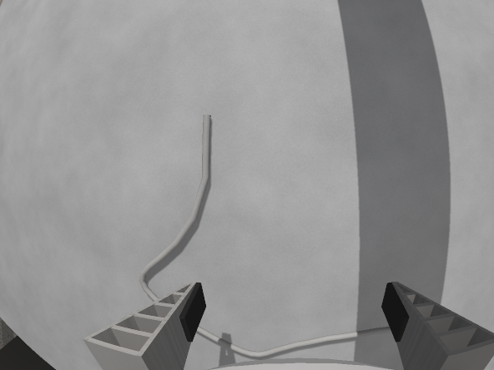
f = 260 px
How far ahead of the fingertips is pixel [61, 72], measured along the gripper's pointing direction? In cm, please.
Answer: Approx. 4.3 cm.
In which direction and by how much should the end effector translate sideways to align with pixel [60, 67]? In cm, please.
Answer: 15.5 cm to the left.
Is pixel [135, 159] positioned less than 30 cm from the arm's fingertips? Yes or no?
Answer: Yes.
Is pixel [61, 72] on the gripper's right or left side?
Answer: Left.
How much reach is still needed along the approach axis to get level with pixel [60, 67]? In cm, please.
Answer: Approx. 4.3 cm.
